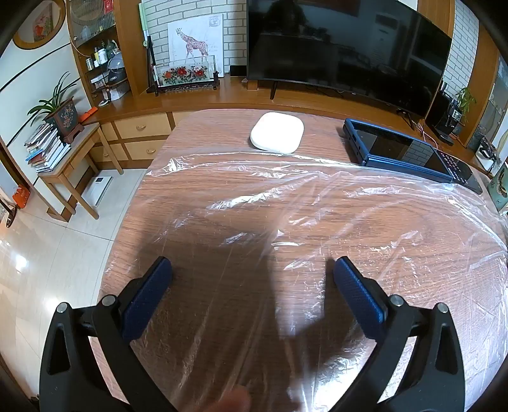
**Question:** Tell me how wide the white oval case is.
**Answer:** ~4.6 cm

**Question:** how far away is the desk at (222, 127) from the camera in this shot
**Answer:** ~19.8 cm

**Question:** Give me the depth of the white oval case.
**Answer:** ~16.6 cm

